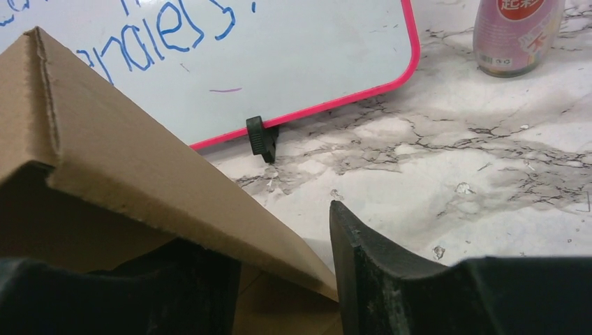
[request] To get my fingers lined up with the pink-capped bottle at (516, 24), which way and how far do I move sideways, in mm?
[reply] Right 142 mm
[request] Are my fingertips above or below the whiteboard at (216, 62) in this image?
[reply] Below
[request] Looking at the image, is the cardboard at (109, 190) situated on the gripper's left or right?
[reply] Left
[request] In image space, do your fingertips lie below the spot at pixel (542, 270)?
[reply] No
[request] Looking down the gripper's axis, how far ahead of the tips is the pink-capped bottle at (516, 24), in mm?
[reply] Approximately 108 mm
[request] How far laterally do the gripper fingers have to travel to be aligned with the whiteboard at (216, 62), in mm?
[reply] Left 61 mm
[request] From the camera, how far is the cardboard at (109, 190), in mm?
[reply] Approximately 46 mm
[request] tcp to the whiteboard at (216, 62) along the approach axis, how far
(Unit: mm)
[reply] Approximately 147 mm
